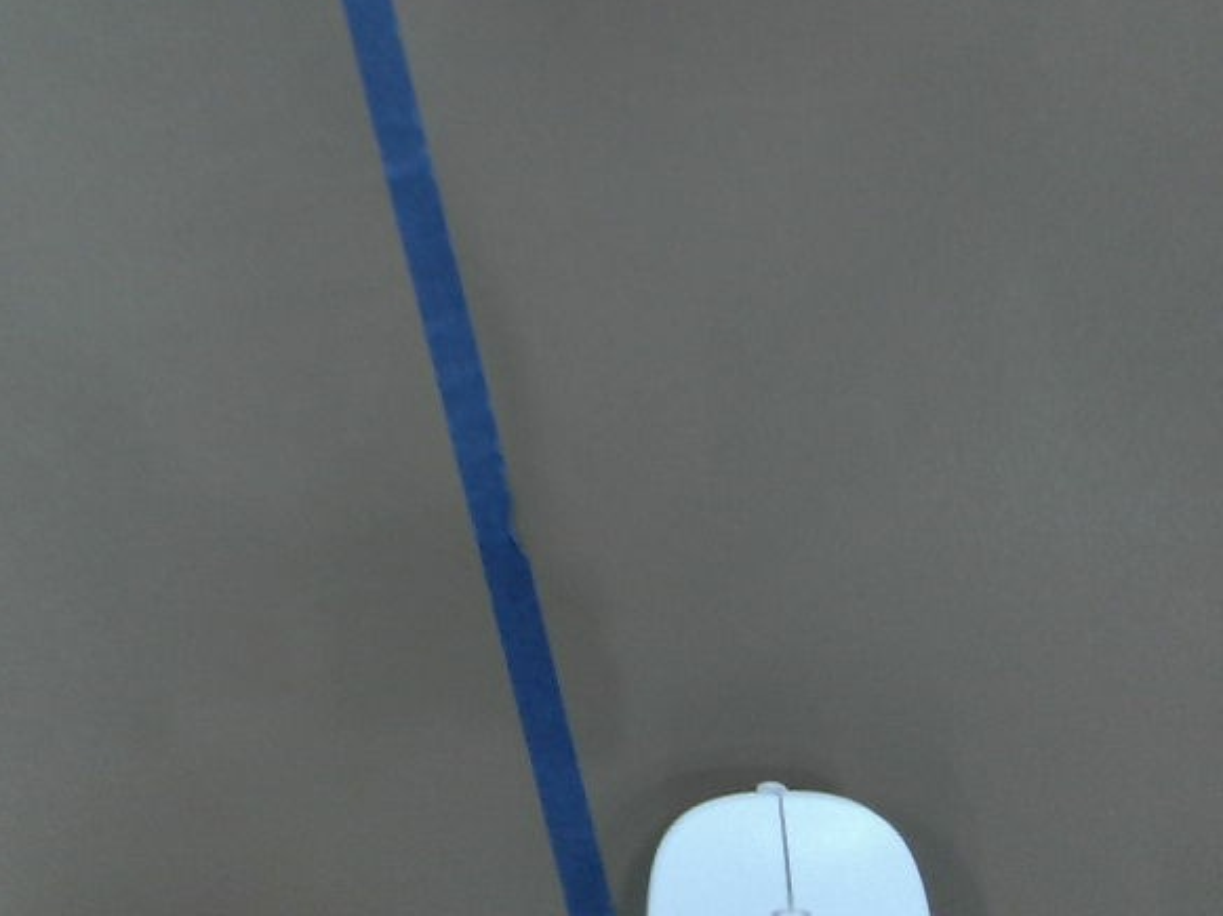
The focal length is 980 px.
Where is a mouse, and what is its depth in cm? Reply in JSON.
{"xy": [775, 851], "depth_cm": 19.8}
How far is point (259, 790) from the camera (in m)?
0.219
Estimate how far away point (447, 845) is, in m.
0.218
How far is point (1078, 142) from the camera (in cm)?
20.0
